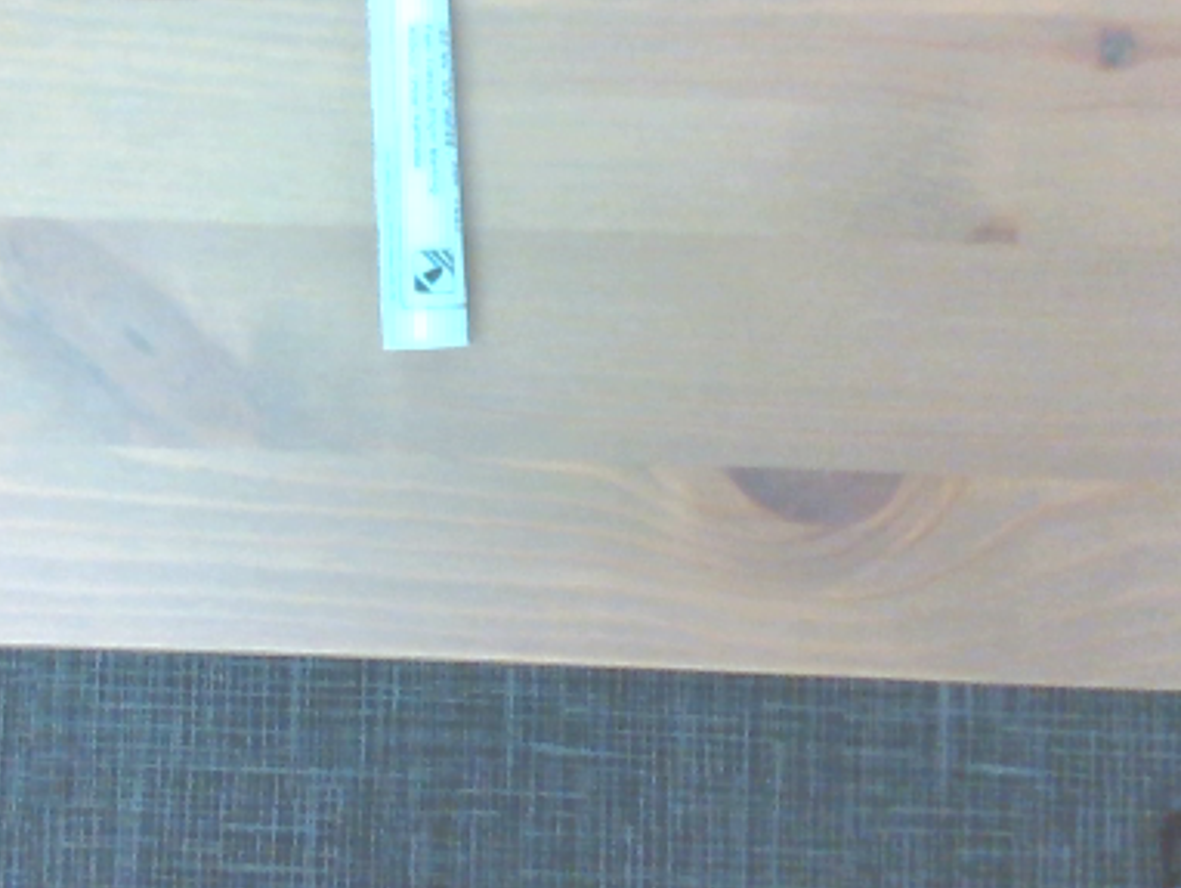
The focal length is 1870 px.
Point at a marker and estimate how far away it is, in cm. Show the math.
Location: (422, 211)
Endpoints: (369, 8), (446, 4)
Size in pixels = √((446 - 369)² + (8 - 4)²) = 77 px
Real size ≈ 1.5 cm
Distance = focal length × real size / size in pixels = 1870 × 1.5 / 77 = 36.4 cm
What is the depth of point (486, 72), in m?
0.375
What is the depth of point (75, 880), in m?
1.091
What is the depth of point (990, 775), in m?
1.078
